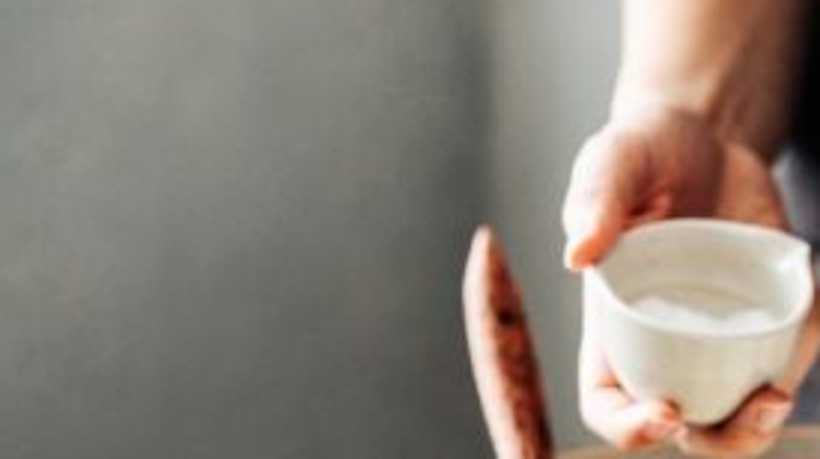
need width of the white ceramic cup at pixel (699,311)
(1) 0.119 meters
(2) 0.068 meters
(2) 0.068 meters
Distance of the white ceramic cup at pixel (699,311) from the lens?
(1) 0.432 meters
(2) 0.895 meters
(2) 0.895 meters
